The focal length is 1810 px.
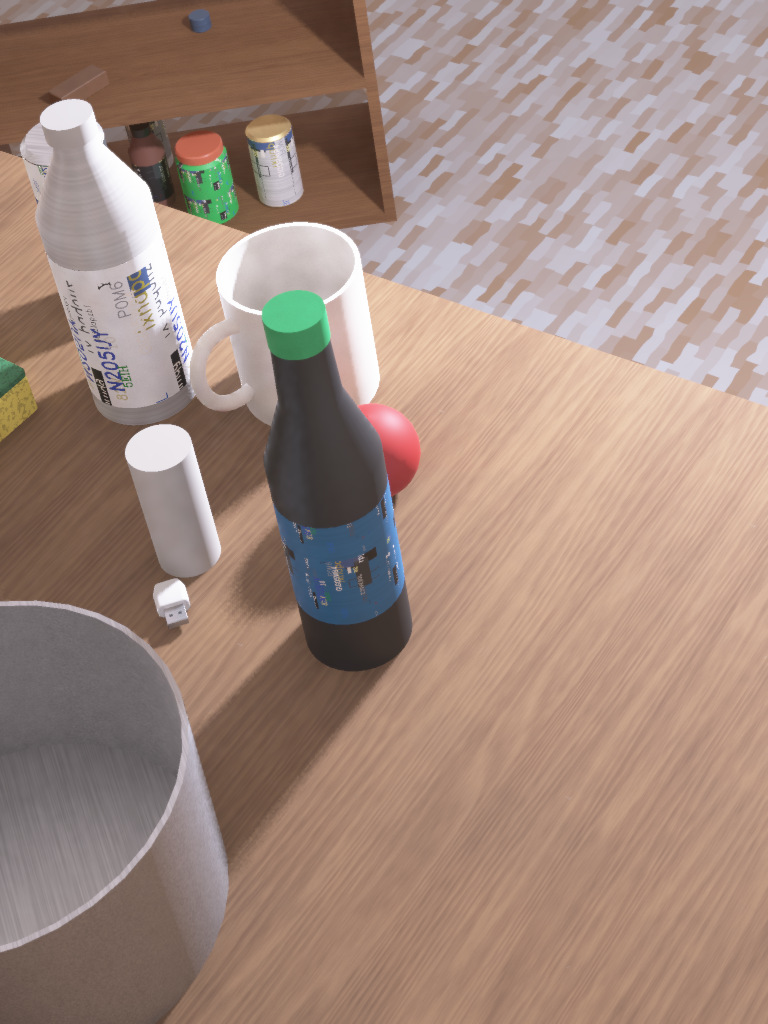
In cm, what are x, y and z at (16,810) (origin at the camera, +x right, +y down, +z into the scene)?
(-19.1, 15.5, 94.0)

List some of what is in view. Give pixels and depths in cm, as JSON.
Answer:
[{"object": "mug", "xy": [269, 276], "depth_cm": 112.9}, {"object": "bottle", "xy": [112, 273], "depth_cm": 105.2}]

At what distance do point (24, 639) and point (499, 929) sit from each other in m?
0.275

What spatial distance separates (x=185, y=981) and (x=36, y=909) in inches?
3.62

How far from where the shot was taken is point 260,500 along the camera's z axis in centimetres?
108.0

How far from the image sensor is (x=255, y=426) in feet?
3.690

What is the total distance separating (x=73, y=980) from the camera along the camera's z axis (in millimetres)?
789

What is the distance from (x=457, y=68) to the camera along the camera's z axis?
2860 millimetres

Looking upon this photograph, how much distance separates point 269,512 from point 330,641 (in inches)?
5.20

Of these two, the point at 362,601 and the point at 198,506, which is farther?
the point at 198,506

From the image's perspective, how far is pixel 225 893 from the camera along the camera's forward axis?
0.889 m

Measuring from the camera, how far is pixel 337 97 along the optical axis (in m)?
2.846

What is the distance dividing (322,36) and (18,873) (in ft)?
5.967

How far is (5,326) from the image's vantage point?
48.15 inches

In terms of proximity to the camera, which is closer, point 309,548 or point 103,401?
point 309,548

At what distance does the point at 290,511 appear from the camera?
898 mm

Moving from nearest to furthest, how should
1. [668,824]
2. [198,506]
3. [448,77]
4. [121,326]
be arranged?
[668,824], [198,506], [121,326], [448,77]

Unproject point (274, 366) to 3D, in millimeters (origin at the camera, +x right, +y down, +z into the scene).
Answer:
(-52, -69, 851)
